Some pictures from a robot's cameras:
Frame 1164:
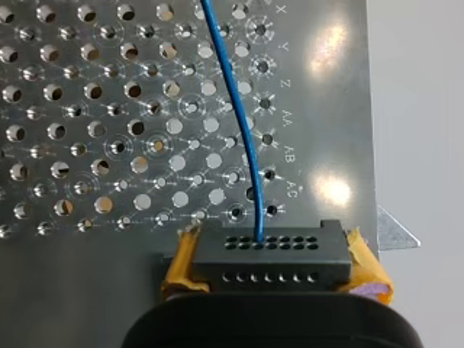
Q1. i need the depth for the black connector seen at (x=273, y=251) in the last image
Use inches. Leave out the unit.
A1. 4.4

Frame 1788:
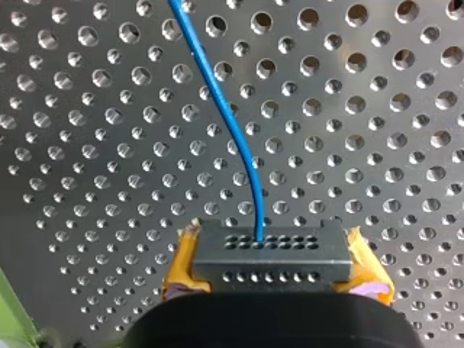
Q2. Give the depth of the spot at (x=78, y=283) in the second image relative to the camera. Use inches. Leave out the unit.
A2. 12.1

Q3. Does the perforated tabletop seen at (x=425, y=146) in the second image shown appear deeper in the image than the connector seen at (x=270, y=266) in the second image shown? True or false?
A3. true

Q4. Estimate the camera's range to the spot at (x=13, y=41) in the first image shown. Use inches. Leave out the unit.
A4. 9.2

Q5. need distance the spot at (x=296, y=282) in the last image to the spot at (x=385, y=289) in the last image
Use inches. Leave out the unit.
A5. 0.9

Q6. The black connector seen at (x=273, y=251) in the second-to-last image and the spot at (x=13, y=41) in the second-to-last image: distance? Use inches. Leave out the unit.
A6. 7.7

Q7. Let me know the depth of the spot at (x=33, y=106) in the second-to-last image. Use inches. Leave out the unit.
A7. 9.3

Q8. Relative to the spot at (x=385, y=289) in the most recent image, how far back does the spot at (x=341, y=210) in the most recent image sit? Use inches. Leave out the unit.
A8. 5.0

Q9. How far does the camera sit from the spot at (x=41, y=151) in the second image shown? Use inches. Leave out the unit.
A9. 9.8

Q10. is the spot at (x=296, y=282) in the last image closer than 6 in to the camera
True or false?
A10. true

